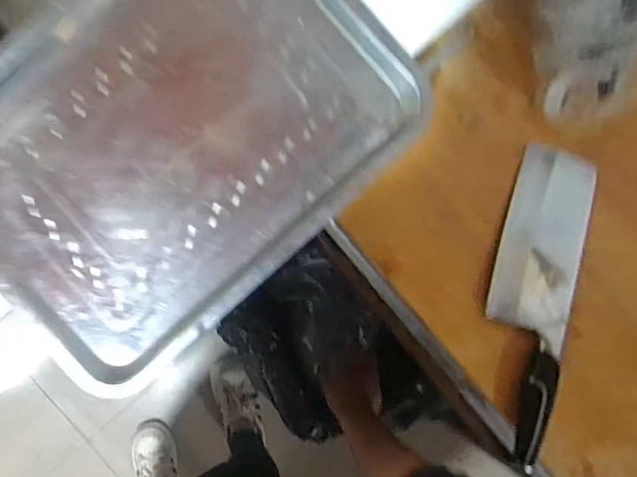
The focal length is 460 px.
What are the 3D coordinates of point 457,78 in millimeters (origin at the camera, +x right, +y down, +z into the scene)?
(125, -148, 467)

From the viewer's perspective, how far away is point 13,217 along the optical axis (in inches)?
12.68

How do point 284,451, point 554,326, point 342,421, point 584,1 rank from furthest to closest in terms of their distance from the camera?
point 284,451 > point 342,421 > point 554,326 > point 584,1

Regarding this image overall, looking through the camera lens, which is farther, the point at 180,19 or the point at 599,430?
the point at 599,430

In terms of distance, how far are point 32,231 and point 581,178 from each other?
0.49 meters

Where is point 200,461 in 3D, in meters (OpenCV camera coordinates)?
(-0.287, 0.542, 1.065)

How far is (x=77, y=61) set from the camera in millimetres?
334

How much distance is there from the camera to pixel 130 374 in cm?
32.8

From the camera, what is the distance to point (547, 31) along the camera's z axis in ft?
1.50

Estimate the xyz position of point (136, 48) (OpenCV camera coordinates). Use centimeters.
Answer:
(-14.1, -14.7, 34.5)

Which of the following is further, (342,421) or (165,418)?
(165,418)

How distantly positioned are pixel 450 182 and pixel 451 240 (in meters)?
0.06

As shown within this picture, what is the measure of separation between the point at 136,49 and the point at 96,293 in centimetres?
19.2

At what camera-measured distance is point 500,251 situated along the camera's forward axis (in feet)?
1.55

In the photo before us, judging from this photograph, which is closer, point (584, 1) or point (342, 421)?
point (584, 1)

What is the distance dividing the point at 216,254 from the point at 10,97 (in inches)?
7.76

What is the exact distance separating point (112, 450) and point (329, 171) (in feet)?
3.27

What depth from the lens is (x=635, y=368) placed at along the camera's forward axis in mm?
494

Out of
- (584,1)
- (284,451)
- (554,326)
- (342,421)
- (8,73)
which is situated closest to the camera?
(8,73)

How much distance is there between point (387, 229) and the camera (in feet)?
1.50

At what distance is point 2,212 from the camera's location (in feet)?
1.05

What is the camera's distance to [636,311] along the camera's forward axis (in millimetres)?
503
